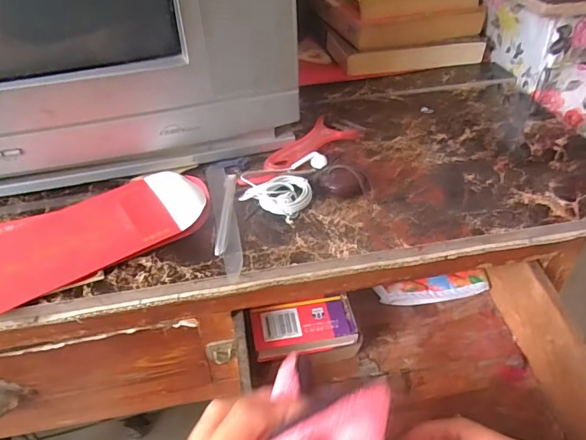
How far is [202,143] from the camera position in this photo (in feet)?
1.463

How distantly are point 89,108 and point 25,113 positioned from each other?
0.163ft

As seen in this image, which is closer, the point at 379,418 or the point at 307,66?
the point at 379,418

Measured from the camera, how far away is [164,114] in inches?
16.26

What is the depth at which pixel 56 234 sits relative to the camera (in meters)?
0.370

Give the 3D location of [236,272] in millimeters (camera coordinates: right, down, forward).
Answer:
(-42, 39, 346)

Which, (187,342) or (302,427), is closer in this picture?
(302,427)

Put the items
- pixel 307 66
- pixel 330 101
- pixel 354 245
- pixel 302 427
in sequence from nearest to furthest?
pixel 302 427, pixel 354 245, pixel 330 101, pixel 307 66

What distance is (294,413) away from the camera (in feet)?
0.798

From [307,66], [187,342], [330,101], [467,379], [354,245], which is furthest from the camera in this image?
[307,66]

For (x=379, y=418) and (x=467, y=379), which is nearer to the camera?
(x=379, y=418)

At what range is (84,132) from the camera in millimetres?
407

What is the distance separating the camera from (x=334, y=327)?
18.19 inches

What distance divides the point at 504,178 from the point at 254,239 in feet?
0.787

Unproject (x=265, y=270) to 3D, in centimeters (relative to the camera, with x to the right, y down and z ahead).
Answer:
(-2.1, 3.8, 35.0)

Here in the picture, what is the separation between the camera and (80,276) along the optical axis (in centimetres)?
33.9

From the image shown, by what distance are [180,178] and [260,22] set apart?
0.492ft

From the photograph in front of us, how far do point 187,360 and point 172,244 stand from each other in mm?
152

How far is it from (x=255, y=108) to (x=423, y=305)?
11.79 inches

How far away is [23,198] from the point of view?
0.430 m

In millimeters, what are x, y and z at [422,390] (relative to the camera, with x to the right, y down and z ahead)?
(137, 180, 488)

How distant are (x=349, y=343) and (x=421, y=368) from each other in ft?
0.311

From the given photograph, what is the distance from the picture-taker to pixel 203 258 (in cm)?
36.0
